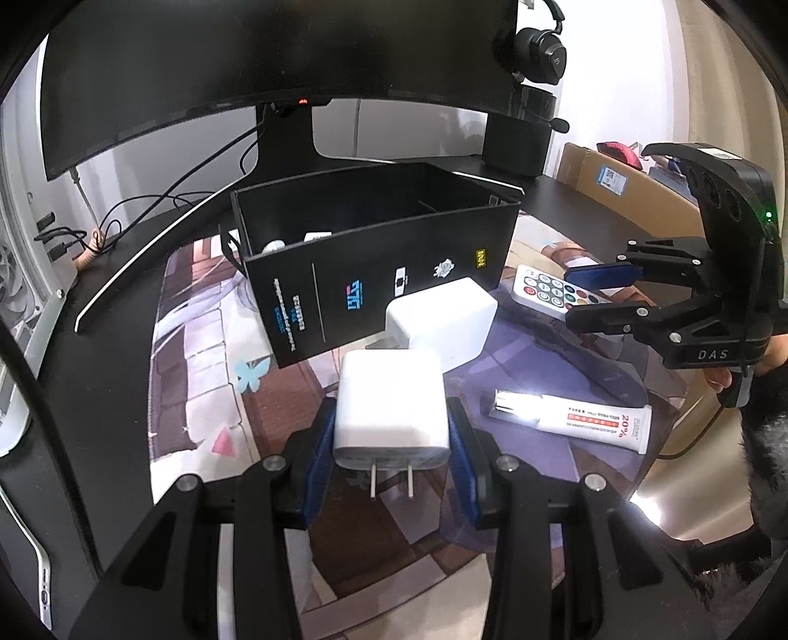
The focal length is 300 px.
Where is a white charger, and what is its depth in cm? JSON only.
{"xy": [392, 423], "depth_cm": 10.1}
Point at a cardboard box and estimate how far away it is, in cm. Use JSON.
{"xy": [625, 189], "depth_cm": 43.4}
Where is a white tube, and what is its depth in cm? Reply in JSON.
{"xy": [625, 427], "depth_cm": 12.5}
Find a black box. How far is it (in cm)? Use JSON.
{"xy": [409, 227], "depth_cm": 15.2}
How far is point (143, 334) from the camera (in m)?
0.183
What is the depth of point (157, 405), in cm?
14.0
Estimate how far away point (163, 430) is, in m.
0.130
